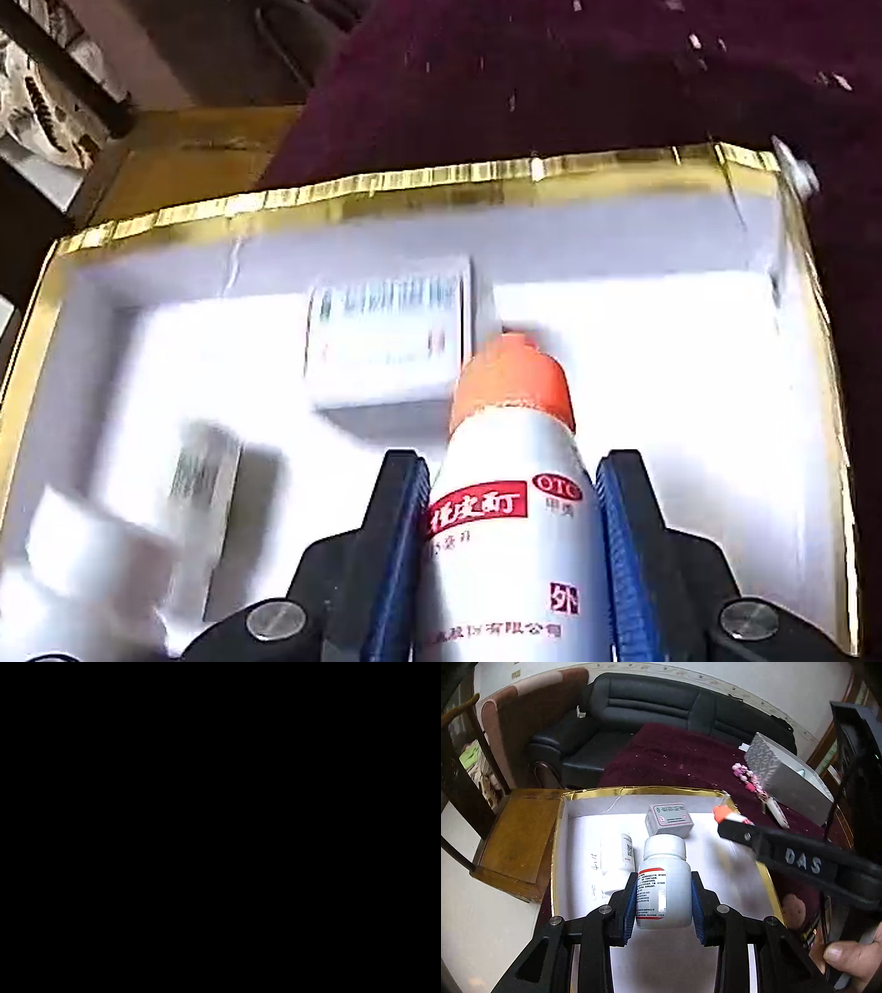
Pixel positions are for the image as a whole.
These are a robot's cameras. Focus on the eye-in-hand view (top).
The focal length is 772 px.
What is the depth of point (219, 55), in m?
1.17
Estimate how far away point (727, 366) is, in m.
0.19
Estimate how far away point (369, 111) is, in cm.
27.4
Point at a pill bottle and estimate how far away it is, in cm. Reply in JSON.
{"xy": [84, 589], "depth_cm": 11.2}
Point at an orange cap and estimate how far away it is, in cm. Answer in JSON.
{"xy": [513, 380], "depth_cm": 12.2}
